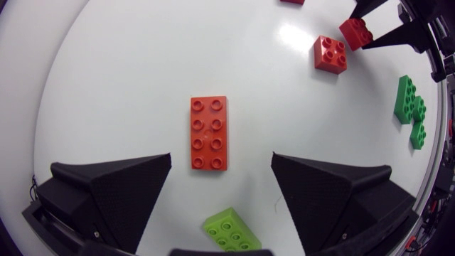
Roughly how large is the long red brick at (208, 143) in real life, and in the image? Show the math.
Physical size ≈ 6.2 cm
Endpoints: (208, 97), (208, 170)
Apparent size = 170 - 97 = 73 px
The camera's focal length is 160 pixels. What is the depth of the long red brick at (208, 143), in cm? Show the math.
Distance from the camera = focal length × physical size / apparent size = 160 × 6.2 / 73 = 13.6 cm
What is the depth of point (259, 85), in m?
0.150
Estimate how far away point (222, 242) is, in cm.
12.3
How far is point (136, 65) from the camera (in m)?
0.174
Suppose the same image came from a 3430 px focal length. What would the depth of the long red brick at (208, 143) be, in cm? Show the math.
Distance from the camera = focal length × physical size / apparent size = 3430 × 6.2 / 73 = 291.3 cm
